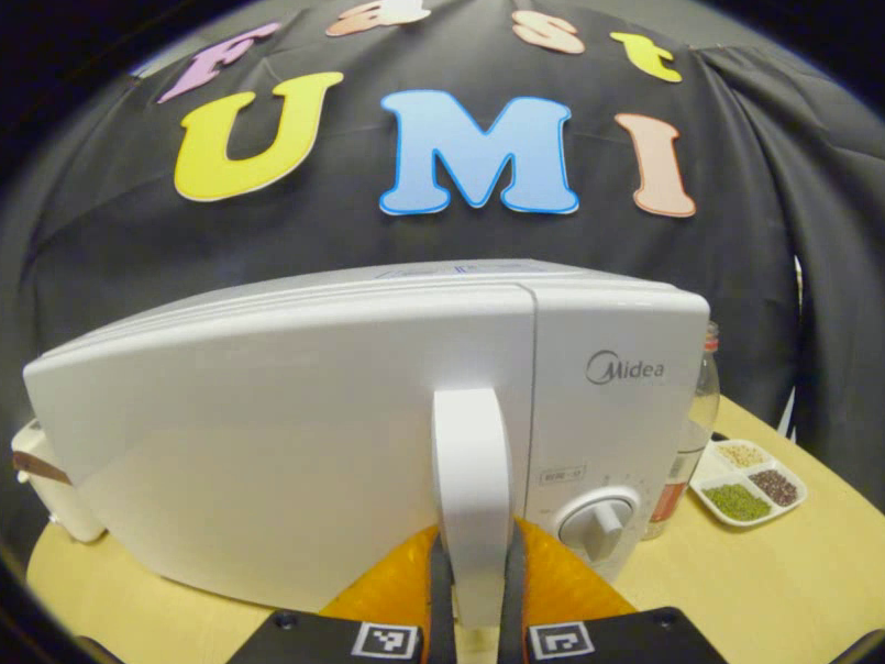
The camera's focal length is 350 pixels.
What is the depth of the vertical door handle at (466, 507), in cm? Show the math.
Physical span ≈ 2.1 cm
Edges: (439, 509), (511, 505)
Apparent span = √((511 − 439)² + (509 − 505)²) = 72 px
Distance from the camera = focal length × physical span / apparent span = 350 × 2.1 / 72 = 10.2 cm
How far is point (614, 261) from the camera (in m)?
0.667
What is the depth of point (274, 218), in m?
0.484
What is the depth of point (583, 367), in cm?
11.5
